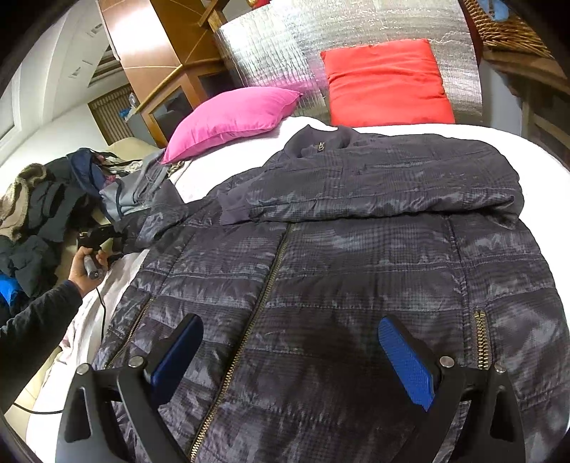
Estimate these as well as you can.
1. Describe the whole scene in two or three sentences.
A dark quilted jacket is laid out across a white bed, with a pink pillow and a red pillow towards the back. On the left, a person's hand holds a black device with a cable near a pile of clothes. Two dark gripper fingers with blue inner pads reach in from the bottom of the view.
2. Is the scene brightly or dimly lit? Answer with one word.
Brightly
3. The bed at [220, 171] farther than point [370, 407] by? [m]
about 0.442 m
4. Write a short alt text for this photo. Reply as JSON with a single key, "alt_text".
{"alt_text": "A black quilted jacket with brass-coloured zips spread out on a white bed, with a pink pillow and a red pillow behind it."}
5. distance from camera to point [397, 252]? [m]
about 0.161 m
